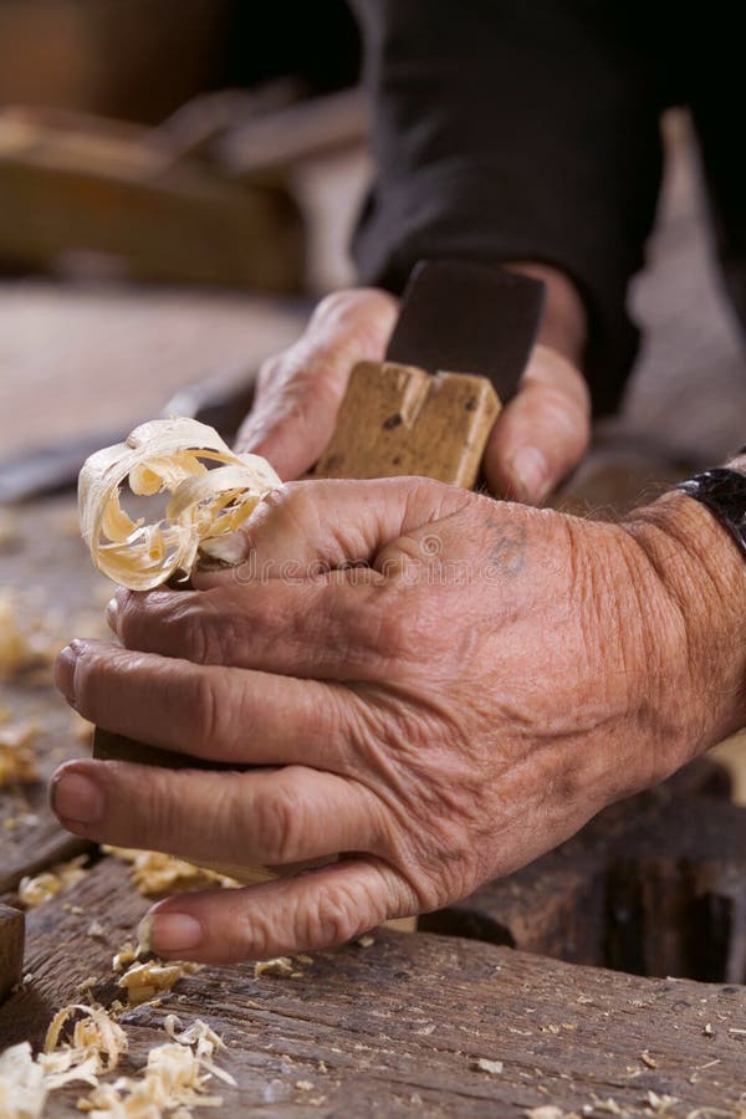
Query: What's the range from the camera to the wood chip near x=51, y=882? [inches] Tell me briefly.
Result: Roughly 20.1 inches.
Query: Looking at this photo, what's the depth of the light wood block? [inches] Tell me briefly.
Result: Roughly 20.5 inches.
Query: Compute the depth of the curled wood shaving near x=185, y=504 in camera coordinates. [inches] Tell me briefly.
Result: 18.0 inches.
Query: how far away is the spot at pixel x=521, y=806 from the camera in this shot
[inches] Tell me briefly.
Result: It's about 18.1 inches away.
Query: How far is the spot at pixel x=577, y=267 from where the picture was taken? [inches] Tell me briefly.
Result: 26.5 inches or so.
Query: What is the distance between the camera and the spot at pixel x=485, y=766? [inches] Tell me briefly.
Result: 17.8 inches from the camera.
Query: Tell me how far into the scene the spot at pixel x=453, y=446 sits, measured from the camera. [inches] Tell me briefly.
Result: Maybe 20.5 inches.
